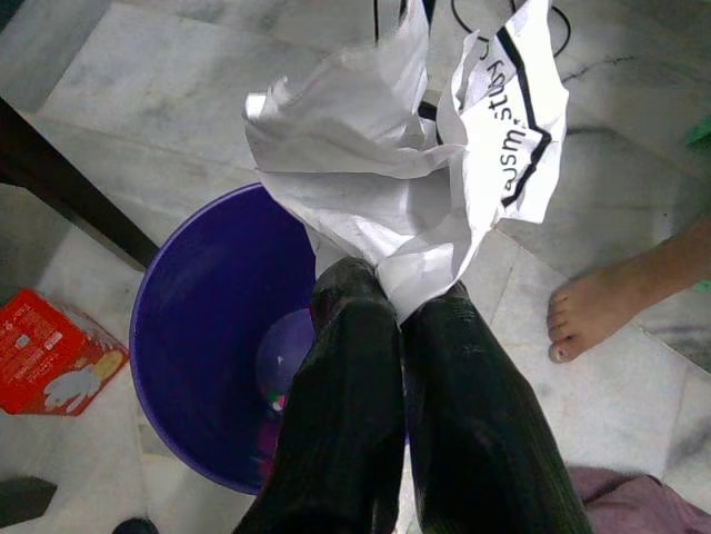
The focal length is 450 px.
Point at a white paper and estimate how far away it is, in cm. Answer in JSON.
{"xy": [347, 155], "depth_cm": 9.6}
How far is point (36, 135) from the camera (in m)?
0.408
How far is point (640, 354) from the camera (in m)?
0.676
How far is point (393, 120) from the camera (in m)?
0.096
